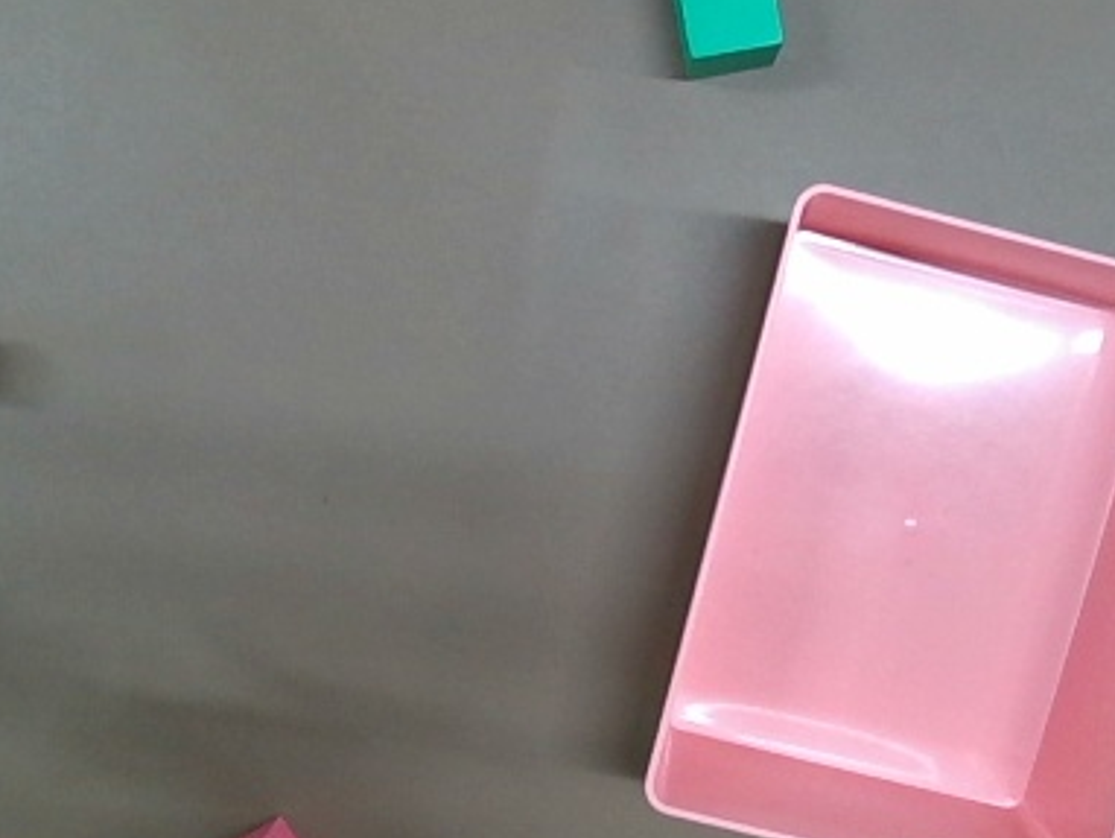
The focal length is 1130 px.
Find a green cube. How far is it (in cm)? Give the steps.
Position in the image: (731, 33)
Edge pixels: (677, 20), (778, 7)
Apparent size = √((778 − 677)² + (20 − 7)²) = 102 px
Physical size ≈ 5.2 cm
Depth = focal length × physical size ÷ apparent size = 1130 × 5.2 ÷ 102 = 57.6 cm
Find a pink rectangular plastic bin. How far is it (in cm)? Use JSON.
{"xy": [990, 433], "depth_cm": 64.4}
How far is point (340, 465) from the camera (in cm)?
65.4
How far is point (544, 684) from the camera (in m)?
0.667
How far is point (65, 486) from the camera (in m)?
0.658
